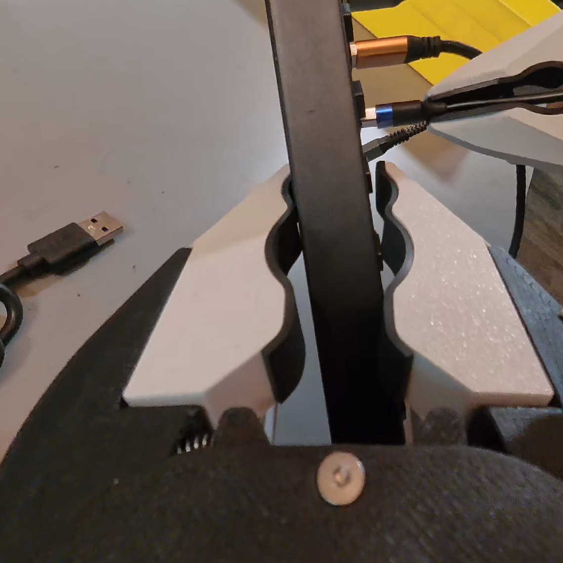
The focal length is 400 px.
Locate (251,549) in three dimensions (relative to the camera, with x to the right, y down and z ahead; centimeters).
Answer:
(-0.2, 2.9, 5.2)

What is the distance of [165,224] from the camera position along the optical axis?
0.20 m

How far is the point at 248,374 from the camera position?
7.3 centimetres

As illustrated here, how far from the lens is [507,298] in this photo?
77 millimetres

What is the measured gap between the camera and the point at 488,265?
0.08 metres

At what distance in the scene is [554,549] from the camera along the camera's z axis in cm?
4.7

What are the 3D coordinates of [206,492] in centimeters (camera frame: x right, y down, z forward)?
(-0.8, 2.5, 5.7)

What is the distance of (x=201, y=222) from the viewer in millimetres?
201

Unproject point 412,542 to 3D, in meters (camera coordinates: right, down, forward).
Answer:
(0.015, 0.028, 0.049)

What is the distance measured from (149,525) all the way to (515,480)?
0.04 metres

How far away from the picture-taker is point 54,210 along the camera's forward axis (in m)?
0.18

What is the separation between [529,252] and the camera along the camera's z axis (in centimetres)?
153.8

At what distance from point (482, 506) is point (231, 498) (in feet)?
0.10

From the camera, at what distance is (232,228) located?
4.08 inches
